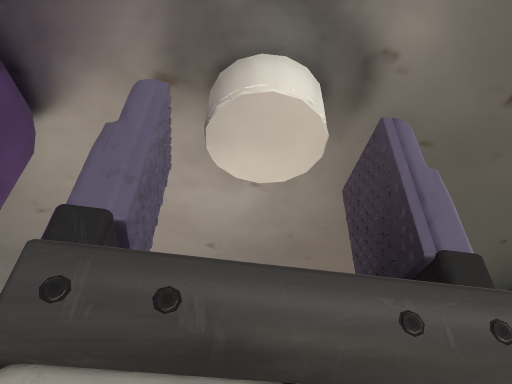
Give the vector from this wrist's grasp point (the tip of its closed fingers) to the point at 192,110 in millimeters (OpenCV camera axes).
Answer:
(-29, -15, 18)

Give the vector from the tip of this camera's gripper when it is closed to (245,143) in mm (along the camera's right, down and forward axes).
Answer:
(-8, 0, 1)

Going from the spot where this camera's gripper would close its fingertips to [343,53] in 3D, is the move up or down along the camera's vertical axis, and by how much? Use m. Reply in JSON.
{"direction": "up", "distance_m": 0.031}

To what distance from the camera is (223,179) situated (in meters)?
0.179

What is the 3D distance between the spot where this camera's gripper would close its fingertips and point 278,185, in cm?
5.3

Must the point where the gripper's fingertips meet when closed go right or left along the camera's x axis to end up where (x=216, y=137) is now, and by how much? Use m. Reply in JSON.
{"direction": "left", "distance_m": 0.018}

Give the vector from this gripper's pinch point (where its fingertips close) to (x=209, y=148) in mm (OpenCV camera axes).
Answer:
(-21, 1, 3)

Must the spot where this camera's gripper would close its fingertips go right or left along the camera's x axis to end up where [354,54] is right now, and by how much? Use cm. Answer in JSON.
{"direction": "right", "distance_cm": 3.0}

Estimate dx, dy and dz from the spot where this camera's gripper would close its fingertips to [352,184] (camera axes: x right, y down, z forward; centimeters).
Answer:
(3.1, 1.4, 0.5)

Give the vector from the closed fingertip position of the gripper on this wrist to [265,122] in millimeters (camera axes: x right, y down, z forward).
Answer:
(-1, -6, -7)

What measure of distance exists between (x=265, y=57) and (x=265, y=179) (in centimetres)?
4.5

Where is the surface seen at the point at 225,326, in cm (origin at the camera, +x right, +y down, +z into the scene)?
(-0.5, 2.2, 6.0)

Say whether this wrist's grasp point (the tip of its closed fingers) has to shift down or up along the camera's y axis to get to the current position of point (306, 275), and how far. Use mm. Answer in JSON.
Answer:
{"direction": "down", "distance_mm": 33}

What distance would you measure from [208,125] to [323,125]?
1.52 inches

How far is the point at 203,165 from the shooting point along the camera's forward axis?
17.2cm

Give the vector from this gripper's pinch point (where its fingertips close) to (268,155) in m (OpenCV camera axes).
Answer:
(0.001, 0.004, 0.005)

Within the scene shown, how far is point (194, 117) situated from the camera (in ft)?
0.494

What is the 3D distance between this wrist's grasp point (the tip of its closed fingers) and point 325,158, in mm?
45

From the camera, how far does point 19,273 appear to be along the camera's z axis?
6.0 centimetres

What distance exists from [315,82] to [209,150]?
0.045 m
